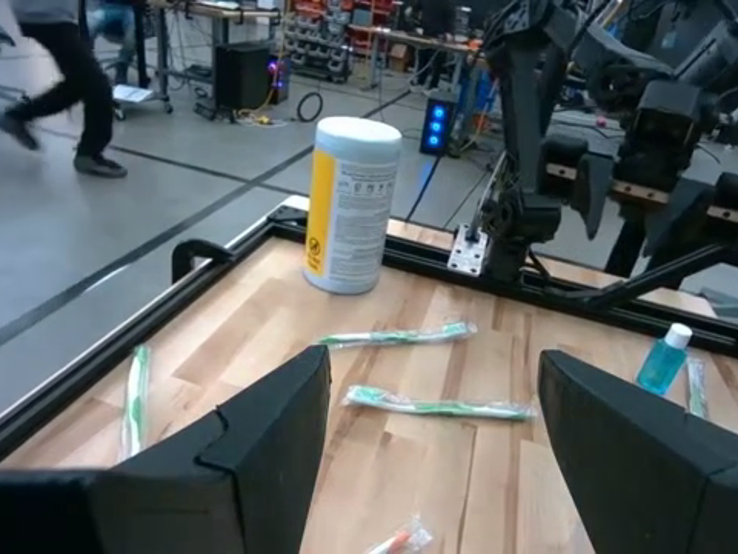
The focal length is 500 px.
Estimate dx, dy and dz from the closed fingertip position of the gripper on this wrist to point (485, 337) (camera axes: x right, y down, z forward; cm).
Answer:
(13.5, 5.8, 52.8)

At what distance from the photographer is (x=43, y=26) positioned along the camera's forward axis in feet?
8.987

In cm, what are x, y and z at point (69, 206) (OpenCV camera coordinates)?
(-157.2, -36.8, 267.9)

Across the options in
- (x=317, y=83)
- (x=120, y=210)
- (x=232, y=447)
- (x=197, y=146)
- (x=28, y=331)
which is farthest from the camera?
(x=317, y=83)

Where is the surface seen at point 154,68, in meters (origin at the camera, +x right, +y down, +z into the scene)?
(-1.900, -1.851, 4.502)

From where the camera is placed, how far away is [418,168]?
4088 mm

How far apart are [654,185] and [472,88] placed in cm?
441.9

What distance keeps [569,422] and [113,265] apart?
8.094 ft

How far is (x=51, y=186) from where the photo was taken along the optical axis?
9.324 ft

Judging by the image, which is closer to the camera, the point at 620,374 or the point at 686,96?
the point at 686,96

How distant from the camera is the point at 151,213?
274.9 cm

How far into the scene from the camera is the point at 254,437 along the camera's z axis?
67mm

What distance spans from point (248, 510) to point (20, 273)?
8.189 feet

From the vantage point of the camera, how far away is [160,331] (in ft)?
1.835

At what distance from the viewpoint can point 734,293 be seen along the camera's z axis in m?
2.368

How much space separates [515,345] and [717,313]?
15.77 inches

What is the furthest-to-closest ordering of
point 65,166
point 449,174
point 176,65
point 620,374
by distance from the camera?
1. point 176,65
2. point 449,174
3. point 65,166
4. point 620,374

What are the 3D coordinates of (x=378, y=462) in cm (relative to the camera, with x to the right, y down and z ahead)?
(0.9, 16.6, 44.4)

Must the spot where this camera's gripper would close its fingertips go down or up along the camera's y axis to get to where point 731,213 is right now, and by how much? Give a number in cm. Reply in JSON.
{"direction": "up", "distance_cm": 7.5}

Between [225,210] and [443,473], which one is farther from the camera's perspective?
[225,210]

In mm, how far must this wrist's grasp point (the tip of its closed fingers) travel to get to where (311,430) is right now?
32

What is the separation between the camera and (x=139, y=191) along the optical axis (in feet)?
9.779

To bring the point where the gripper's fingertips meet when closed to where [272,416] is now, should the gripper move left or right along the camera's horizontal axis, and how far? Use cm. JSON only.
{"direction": "left", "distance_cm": 2.9}

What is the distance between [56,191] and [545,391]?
3.272m

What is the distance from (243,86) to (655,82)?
4516 millimetres

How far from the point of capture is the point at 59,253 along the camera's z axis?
228.2cm

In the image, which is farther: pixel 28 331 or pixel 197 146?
pixel 197 146
